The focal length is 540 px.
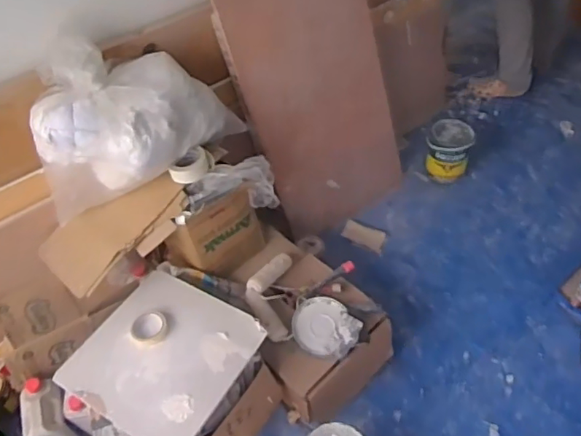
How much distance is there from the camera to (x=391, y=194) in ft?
7.18

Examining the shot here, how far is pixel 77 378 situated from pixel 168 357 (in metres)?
0.23

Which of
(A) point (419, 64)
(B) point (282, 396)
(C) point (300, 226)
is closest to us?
(B) point (282, 396)

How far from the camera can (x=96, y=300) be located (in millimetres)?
1637

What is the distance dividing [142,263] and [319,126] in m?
0.82

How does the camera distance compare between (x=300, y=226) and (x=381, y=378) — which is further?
(x=300, y=226)

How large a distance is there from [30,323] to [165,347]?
0.54 metres

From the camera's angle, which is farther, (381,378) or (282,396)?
(381,378)

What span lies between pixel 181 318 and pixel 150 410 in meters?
0.24

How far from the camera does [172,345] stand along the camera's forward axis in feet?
4.78

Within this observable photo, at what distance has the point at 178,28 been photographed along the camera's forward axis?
1702 mm

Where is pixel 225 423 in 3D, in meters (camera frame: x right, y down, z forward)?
(-0.164, 0.522, 1.381)

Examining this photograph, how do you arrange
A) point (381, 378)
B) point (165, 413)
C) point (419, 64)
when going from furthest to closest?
point (419, 64) > point (381, 378) > point (165, 413)

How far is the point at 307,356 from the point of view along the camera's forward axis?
1552 mm

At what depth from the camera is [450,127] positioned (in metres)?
2.16

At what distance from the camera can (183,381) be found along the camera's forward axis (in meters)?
1.39

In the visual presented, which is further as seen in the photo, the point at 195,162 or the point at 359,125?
the point at 359,125

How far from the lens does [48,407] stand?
1525 mm

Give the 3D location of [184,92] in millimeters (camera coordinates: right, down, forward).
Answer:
(-298, -350, 1527)

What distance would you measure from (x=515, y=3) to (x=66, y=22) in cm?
185.0

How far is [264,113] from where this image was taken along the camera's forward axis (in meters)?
1.95

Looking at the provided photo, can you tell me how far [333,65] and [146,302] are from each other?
1.10m

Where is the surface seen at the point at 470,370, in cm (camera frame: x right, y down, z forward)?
(57.0, 48.4, 172.5)
